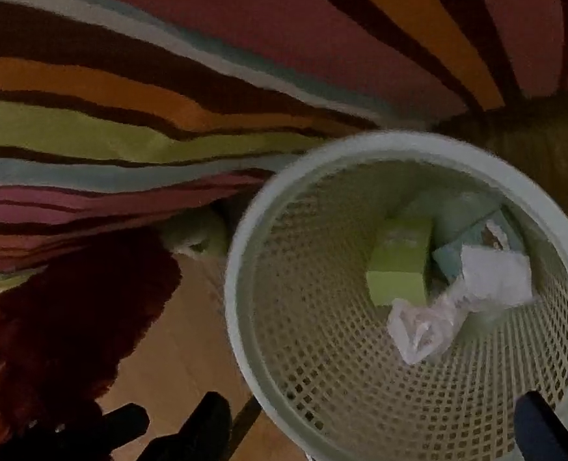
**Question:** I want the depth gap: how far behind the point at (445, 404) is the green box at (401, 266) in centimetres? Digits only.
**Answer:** 5.8

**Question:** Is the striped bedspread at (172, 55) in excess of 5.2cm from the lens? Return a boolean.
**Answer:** true

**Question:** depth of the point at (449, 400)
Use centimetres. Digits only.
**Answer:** 30.4

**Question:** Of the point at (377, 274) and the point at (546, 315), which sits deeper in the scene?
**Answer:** point at (377, 274)

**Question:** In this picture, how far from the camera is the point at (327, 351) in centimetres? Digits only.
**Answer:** 34.1

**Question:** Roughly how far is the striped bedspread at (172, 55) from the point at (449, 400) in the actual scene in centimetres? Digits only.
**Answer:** 33.1

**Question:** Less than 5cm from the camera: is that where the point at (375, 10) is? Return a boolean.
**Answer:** false

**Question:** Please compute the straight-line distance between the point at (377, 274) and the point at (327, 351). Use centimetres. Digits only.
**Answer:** 8.7

